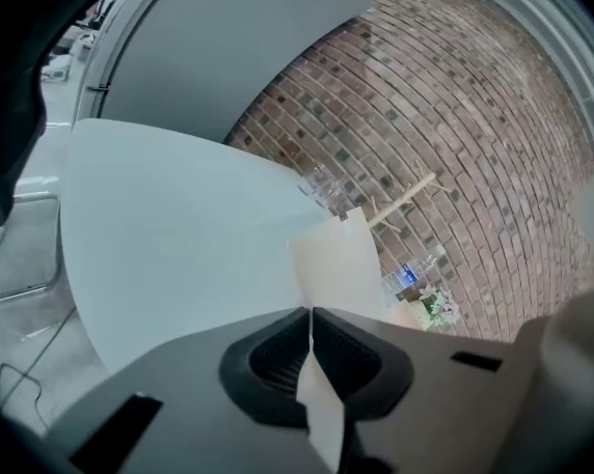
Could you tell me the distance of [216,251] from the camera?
14.5 centimetres

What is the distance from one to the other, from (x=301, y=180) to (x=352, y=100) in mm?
370

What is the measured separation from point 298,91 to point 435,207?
0.698 metres

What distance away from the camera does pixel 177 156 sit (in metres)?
0.169

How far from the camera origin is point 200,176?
186mm

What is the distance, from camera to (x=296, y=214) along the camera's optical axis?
1.104ft

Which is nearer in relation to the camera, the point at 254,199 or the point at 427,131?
the point at 254,199

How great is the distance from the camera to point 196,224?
14.4 cm

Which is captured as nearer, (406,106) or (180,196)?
(180,196)

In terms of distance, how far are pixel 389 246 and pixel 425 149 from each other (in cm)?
37.6

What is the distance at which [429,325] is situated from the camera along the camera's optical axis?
437 millimetres

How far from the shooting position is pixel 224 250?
153 millimetres

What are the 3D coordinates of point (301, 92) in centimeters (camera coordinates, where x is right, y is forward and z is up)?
(0.8, 49.6, 58.2)

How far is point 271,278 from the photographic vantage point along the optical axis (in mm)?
176

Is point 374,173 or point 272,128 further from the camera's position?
point 272,128

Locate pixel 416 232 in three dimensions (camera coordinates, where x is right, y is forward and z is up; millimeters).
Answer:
(435, 478, 13)

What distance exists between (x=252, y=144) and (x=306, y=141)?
0.254m

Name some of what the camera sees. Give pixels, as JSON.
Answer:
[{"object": "folder", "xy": [336, 261]}]
